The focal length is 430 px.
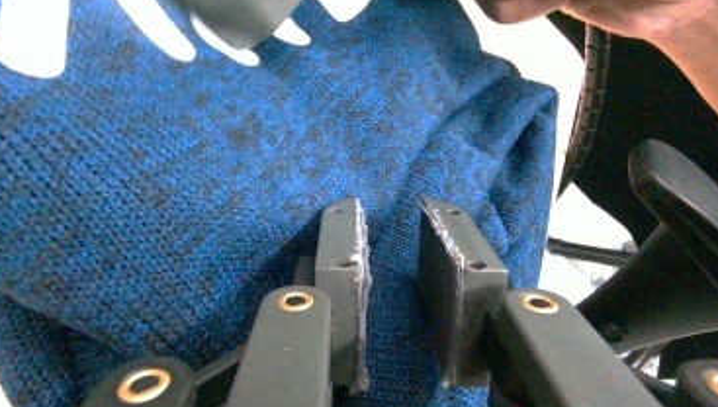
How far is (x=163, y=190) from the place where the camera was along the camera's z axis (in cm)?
9.3

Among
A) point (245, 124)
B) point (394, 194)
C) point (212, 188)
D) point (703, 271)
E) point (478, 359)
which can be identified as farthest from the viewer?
point (703, 271)

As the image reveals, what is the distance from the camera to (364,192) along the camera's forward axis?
141mm

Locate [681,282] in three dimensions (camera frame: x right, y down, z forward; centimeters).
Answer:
(26.9, 6.6, 35.3)

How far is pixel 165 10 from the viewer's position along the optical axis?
0.117 metres

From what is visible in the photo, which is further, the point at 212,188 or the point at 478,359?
the point at 212,188

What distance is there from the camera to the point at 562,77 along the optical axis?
341 millimetres

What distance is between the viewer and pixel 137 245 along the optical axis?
0.094 metres

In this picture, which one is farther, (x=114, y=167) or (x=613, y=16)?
(x=613, y=16)

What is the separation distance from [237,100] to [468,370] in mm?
95

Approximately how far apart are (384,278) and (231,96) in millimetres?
68

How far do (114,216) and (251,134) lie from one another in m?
0.045

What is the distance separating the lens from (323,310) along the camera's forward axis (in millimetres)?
68

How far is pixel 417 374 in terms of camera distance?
0.305 feet

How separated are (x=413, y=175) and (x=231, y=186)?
0.249 feet

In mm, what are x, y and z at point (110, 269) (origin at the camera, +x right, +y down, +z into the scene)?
(-53, 14, 89)

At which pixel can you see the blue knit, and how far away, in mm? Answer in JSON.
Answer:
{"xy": [182, 171], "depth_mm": 97}

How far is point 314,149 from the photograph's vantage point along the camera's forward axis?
14.0cm
